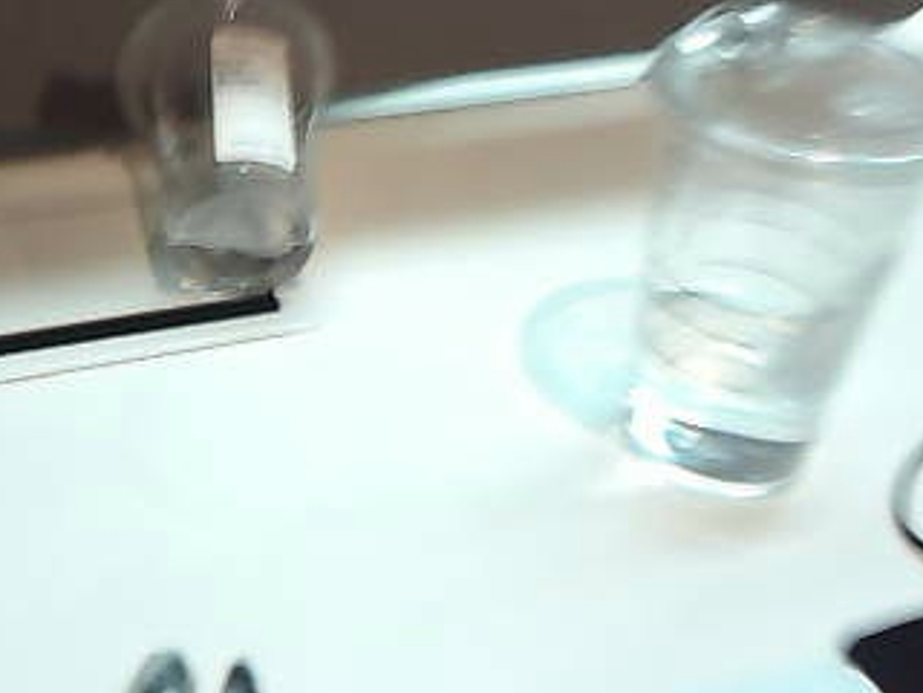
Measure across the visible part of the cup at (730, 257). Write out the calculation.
Actual span ≈ 16.3 cm
Edge pixels: (635, 445), (851, 20)
Span in the image = sqrt((851 - 635)^2 + (445 - 20)^2) = 477 px
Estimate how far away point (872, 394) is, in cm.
50.0
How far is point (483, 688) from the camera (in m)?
0.381
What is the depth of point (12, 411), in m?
0.470
